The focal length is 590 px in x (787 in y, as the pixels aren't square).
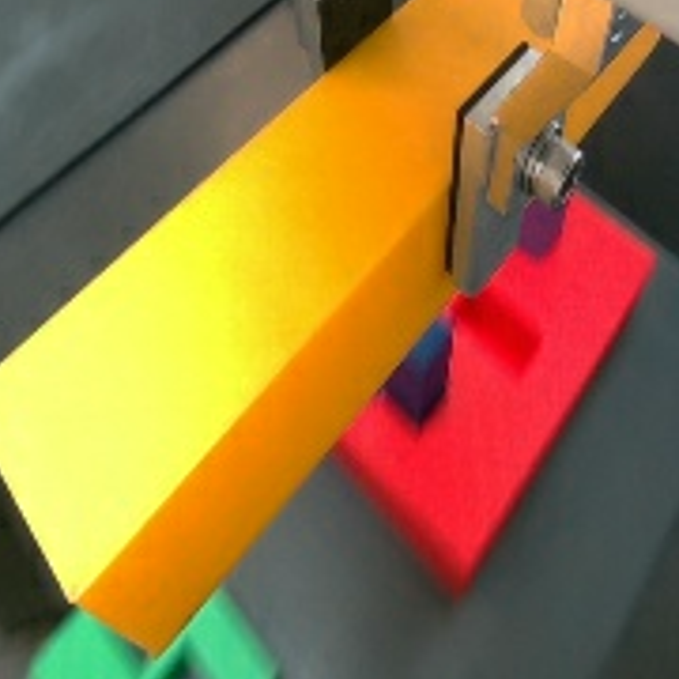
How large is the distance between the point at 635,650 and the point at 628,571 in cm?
4.4

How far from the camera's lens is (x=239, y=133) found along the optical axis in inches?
22.40

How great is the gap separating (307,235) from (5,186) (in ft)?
1.69

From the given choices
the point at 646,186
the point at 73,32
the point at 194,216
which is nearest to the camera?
the point at 194,216

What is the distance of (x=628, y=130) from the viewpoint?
457mm

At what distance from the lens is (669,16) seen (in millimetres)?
62

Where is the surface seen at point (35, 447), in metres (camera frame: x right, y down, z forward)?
(-0.053, 0.014, 0.106)

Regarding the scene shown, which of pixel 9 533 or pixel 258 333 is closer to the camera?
pixel 258 333

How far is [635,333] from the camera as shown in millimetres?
454

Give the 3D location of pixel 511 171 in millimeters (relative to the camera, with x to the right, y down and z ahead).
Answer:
(34, -25, 112)

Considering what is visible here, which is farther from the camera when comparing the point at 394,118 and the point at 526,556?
the point at 526,556

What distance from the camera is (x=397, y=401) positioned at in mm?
378

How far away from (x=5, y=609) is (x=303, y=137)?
0.35 m

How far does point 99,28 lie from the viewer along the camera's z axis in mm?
563

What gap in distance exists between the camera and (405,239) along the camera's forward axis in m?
0.12

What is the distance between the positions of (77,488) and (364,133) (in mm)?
78

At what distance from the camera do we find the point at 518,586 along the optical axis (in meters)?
0.39

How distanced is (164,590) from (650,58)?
447 millimetres

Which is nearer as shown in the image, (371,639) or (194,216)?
(194,216)

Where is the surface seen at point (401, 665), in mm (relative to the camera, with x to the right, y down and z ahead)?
(40, 154, 373)

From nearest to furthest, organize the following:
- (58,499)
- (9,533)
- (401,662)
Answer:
(58,499) < (401,662) < (9,533)

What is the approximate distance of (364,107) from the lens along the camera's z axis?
0.14 meters

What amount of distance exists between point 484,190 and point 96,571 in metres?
0.09
